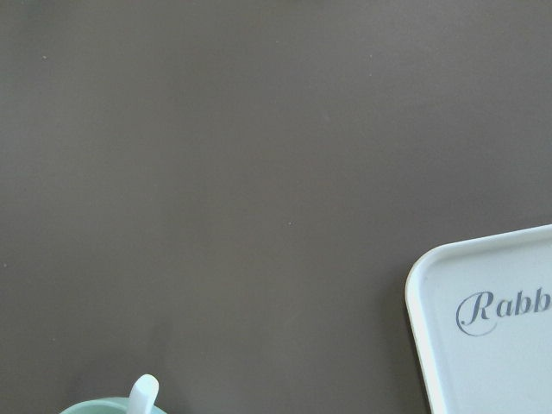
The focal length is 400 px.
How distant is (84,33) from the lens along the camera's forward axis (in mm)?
405

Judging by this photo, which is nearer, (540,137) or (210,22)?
(540,137)

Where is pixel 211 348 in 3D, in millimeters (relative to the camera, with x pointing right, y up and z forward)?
(-53, -115, 321)

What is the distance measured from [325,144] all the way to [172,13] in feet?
0.654

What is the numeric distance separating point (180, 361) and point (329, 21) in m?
0.304

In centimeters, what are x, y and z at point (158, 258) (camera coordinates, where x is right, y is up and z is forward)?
(-10.3, -4.6, 34.6)

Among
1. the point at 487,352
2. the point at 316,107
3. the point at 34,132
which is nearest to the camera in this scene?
the point at 487,352

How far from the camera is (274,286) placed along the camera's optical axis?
312mm

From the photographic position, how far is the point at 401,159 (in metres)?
0.295

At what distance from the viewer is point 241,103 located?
13.41 inches

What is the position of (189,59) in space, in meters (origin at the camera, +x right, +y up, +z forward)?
(-0.080, 0.133, 0.362)

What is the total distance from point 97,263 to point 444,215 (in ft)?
0.978

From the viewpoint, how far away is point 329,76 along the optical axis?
0.320m

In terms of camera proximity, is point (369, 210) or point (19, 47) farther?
point (19, 47)

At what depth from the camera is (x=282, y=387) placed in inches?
11.84

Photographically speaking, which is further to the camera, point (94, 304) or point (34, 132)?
point (34, 132)

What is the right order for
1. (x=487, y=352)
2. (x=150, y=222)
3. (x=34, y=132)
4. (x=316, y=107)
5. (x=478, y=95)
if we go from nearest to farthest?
(x=487, y=352)
(x=478, y=95)
(x=316, y=107)
(x=150, y=222)
(x=34, y=132)

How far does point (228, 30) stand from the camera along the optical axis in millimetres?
353

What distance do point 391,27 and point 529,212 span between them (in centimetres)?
17.0

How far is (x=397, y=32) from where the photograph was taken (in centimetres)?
30.8

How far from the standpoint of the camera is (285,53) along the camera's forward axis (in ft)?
1.097

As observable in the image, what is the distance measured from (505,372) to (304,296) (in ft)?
0.461

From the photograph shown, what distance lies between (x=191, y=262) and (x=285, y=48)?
196 mm
